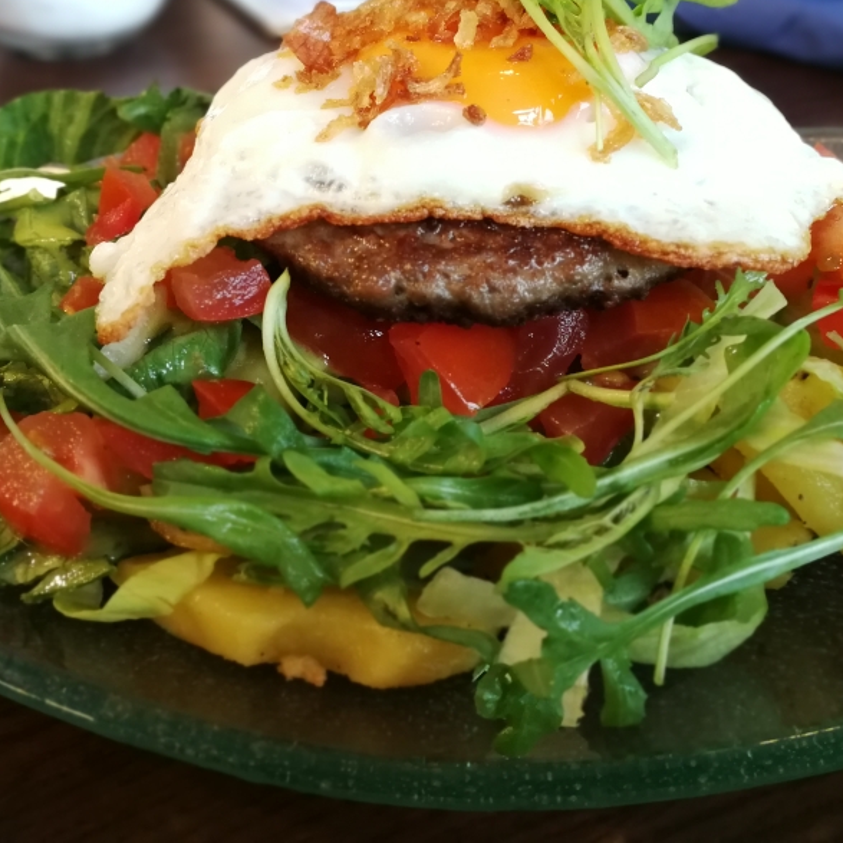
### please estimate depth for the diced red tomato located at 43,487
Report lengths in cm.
About 24.3 centimetres.

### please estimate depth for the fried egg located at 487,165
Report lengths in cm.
About 26.8 centimetres.

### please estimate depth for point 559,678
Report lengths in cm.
About 21.6 centimetres.

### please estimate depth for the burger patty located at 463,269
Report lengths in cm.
About 26.4 centimetres.

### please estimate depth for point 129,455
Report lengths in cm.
About 25.4 centimetres.

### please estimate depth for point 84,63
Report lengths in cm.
About 49.1 centimetres.

